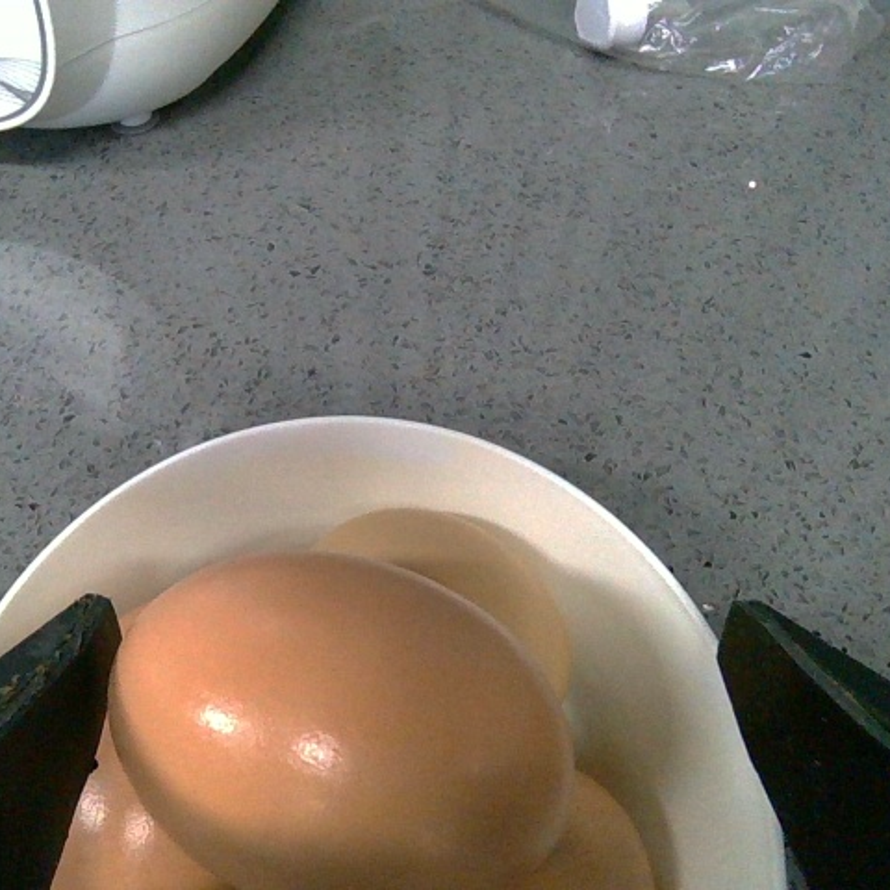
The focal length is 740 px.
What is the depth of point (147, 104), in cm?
26.3
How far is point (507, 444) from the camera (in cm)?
19.0
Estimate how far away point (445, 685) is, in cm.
8.3
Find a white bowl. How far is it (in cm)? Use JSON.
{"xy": [266, 486], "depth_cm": 13.7}
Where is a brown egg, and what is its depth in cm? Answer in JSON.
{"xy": [332, 724], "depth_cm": 7.9}
